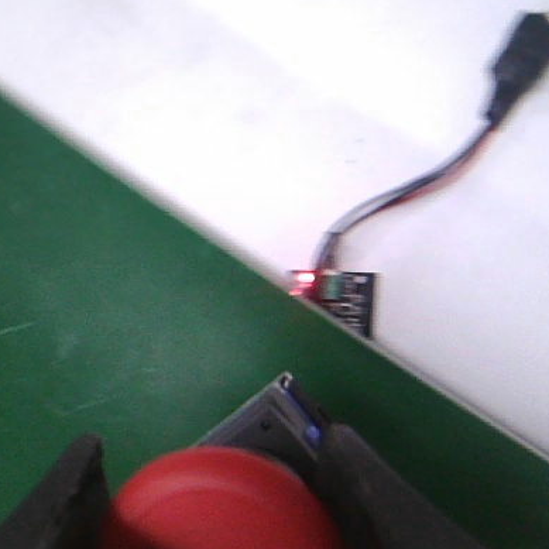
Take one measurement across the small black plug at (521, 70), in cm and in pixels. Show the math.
True size ≈ 1.5 cm
Opposite edges: (500, 56), (535, 80)
Apparent size = √((535 − 500)² + (80 − 56)²) = 42 px
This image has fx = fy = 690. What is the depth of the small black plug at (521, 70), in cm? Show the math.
Depth = focal length × true size / apparent size = 690 × 1.5 / 42 = 24.6 cm
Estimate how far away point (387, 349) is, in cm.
26.4
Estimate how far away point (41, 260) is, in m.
0.213
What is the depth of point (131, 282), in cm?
20.8
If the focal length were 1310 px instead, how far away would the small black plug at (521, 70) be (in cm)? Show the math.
Depth = focal length × true size / apparent size = 1310 × 1.5 / 42 = 46.8 cm
